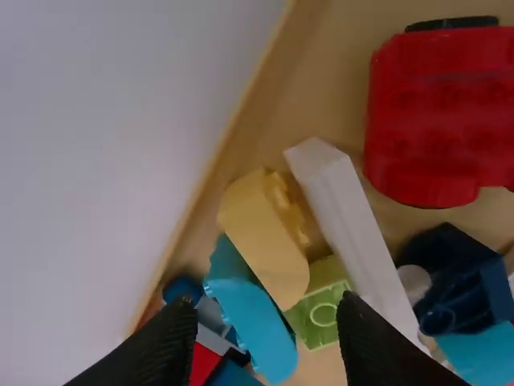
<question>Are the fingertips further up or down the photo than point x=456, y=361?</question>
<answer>up</answer>
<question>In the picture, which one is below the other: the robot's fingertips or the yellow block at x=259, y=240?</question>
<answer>the robot's fingertips</answer>
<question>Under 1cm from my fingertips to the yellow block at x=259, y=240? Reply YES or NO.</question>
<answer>NO</answer>
